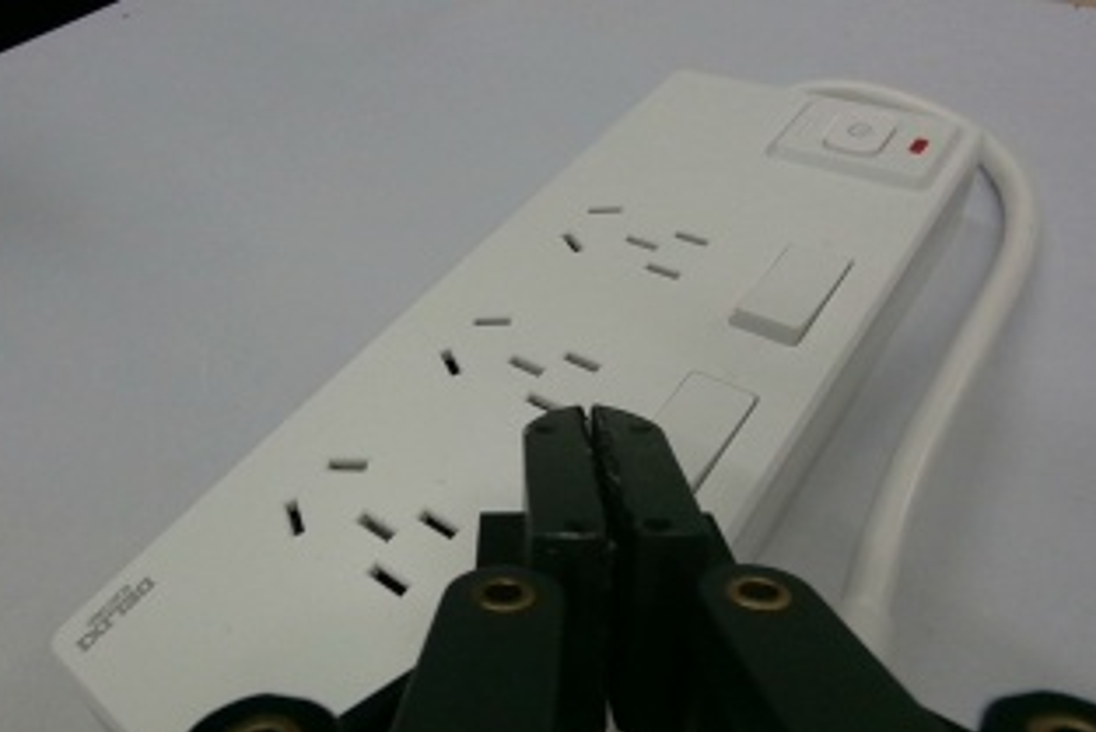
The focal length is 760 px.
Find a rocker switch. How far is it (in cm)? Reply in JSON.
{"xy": [709, 422], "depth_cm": 13.5}
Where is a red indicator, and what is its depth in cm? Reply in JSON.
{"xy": [919, 148], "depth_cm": 17.6}
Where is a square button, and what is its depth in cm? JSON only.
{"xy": [845, 131], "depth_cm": 18.5}
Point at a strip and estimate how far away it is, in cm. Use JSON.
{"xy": [533, 401], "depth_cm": 14.5}
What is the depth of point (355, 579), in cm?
12.5
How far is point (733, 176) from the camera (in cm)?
18.3
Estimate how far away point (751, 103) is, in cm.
20.3
